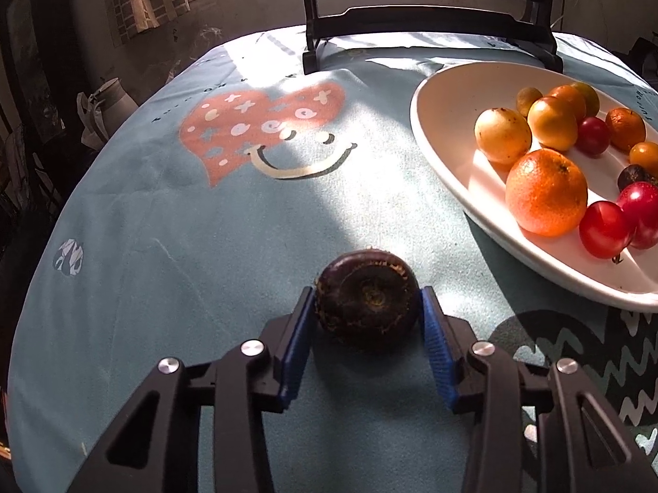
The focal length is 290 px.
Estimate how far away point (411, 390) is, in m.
0.102
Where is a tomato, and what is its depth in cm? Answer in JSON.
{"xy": [607, 232], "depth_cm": 10.7}
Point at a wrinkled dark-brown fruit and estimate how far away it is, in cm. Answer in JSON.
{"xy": [367, 292], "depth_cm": 11.0}
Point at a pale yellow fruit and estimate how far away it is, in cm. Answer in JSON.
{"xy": [502, 130], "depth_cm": 15.1}
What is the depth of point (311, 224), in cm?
15.9
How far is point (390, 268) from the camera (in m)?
0.115
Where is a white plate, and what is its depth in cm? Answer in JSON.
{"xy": [452, 87], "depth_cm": 21.2}
